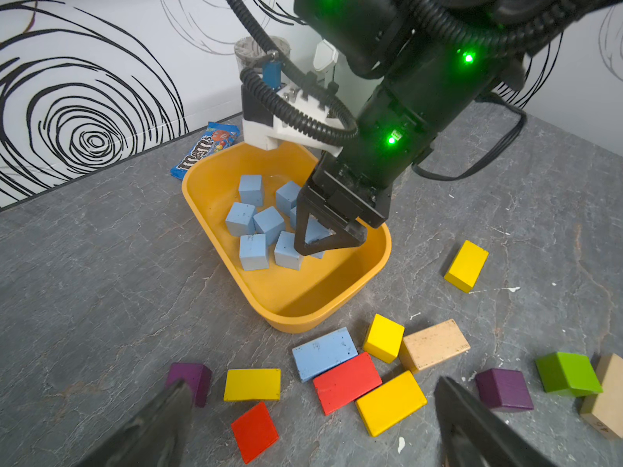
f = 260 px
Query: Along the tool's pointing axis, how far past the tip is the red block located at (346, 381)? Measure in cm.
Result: 10 cm
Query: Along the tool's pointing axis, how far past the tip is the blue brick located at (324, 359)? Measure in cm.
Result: 11 cm
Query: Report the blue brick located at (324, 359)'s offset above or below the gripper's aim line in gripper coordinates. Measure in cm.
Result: down by 13 cm
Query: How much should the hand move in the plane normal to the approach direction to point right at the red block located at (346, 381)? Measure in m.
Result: right by 0.03 m, down by 0.14 m
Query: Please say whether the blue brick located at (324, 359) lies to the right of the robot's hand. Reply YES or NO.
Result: YES
